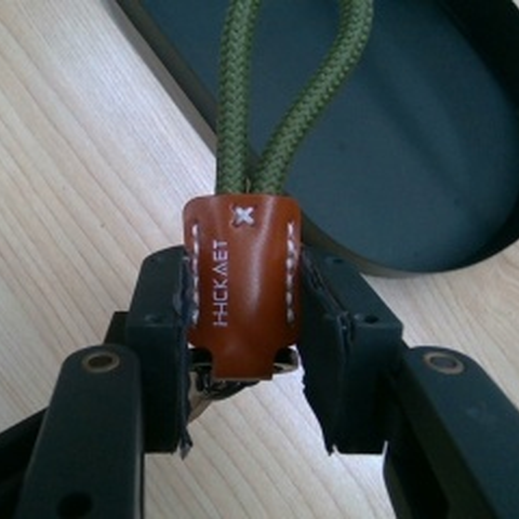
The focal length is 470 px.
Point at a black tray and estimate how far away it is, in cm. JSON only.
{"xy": [427, 178], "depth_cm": 24.5}
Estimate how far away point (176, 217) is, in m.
0.234
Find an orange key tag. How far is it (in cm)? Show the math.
Position in the image: (243, 245)
Edges: (242, 195), (242, 379)
Apparent size = 379 - 195 = 184 px
Real size ≈ 3.6 cm
Depth = focal length * real size / apparent size = 470 * 3.6 / 184 = 9.2 cm
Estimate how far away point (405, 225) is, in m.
0.240
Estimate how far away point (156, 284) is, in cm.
8.6
